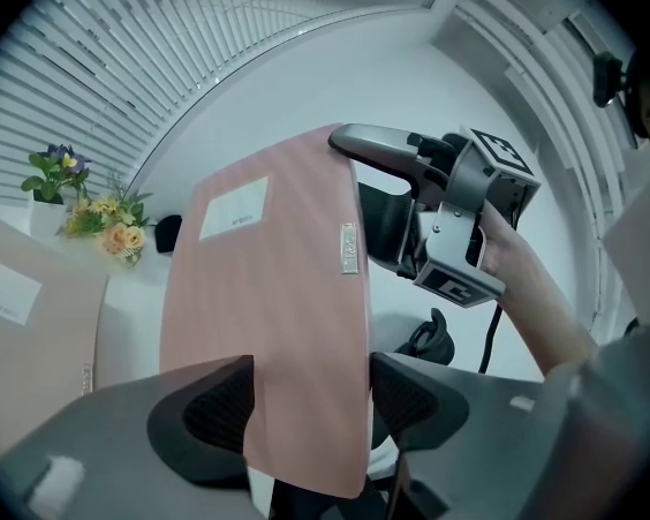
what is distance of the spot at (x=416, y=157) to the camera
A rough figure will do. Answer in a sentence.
The depth of the spot at (x=416, y=157) is 115 millimeters.
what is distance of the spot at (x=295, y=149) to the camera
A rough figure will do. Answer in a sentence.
The depth of the spot at (x=295, y=149) is 138 millimeters.
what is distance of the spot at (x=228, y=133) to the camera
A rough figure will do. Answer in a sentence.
The depth of the spot at (x=228, y=133) is 422 millimeters.
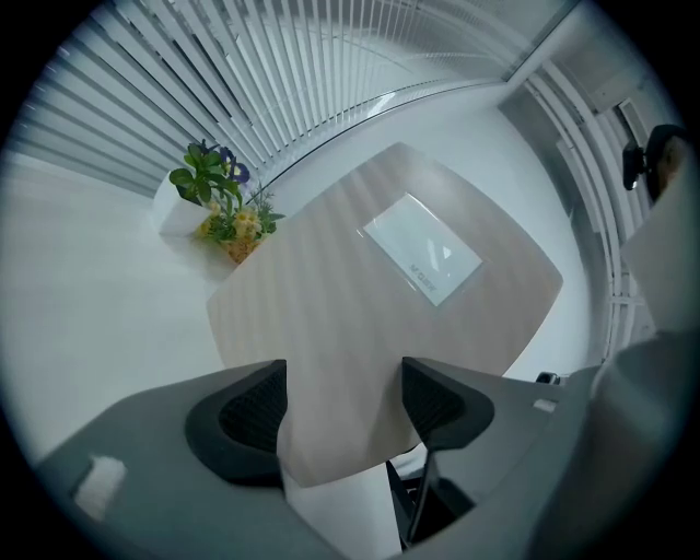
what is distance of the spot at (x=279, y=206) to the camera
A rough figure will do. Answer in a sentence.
The depth of the spot at (x=279, y=206) is 463 millimeters.
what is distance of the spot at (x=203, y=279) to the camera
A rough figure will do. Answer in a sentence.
The depth of the spot at (x=203, y=279) is 190 millimeters.
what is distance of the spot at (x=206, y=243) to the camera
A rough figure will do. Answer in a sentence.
The depth of the spot at (x=206, y=243) is 238 millimeters.
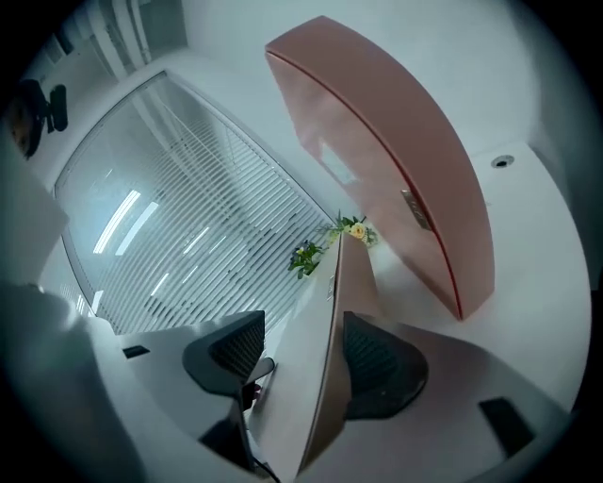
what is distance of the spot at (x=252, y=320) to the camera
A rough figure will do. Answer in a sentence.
The depth of the spot at (x=252, y=320) is 74 millimeters.
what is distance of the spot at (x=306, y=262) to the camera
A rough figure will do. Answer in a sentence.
The depth of the spot at (x=306, y=262) is 422 millimeters.
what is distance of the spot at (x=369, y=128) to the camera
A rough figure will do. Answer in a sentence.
The depth of the spot at (x=369, y=128) is 64 millimeters.
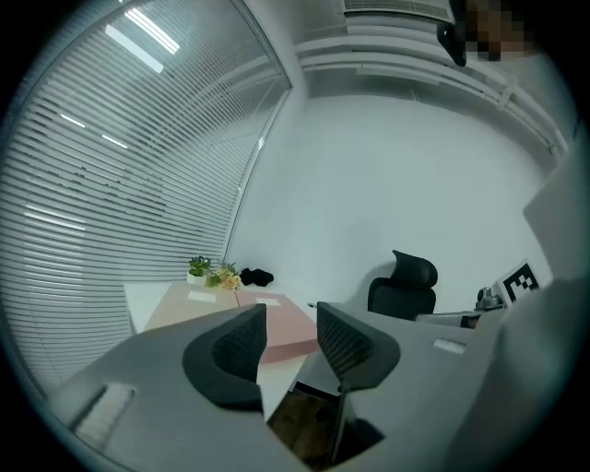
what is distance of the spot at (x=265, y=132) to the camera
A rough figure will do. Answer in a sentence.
The depth of the spot at (x=265, y=132) is 824 millimeters.
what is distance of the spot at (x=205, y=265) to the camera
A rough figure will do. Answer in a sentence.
The depth of the spot at (x=205, y=265) is 538 millimeters.
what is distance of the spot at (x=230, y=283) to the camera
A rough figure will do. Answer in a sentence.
The depth of the spot at (x=230, y=283) is 609 millimeters.
